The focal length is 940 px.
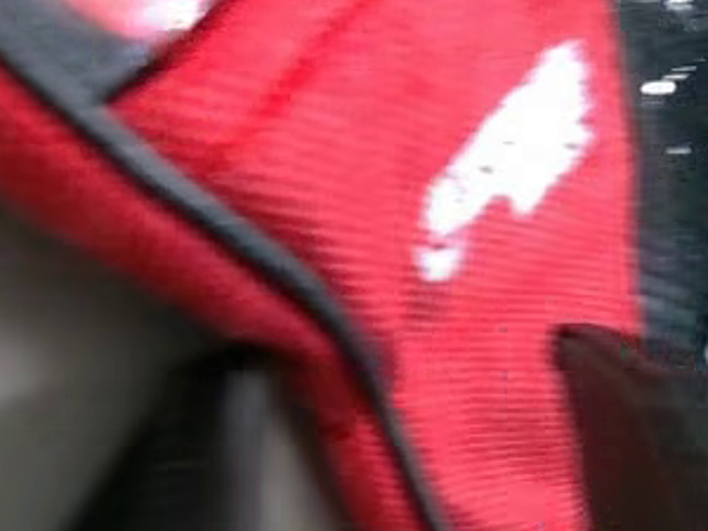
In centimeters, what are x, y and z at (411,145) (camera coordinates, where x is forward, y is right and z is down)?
(10.7, 0.7, -1.4)

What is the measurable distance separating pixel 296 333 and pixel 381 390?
0.015 metres

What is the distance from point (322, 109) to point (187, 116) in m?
0.015

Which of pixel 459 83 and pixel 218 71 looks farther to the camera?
pixel 459 83

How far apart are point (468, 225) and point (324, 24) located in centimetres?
4.3

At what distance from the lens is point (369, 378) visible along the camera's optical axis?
0.103m

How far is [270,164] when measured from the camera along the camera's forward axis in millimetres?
85

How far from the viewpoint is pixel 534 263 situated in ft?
0.463

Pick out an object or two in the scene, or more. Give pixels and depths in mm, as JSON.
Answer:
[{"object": "white logo", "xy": [506, 152], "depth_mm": 133}]

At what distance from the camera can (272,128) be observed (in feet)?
0.277

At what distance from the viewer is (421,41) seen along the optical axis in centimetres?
10.6

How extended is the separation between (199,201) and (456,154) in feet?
0.159

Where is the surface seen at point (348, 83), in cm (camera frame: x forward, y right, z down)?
(9.1, -0.1, -1.8)

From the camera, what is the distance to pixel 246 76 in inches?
3.23

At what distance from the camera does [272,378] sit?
101 mm

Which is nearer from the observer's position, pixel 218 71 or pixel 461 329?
pixel 218 71

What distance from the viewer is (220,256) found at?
0.273ft
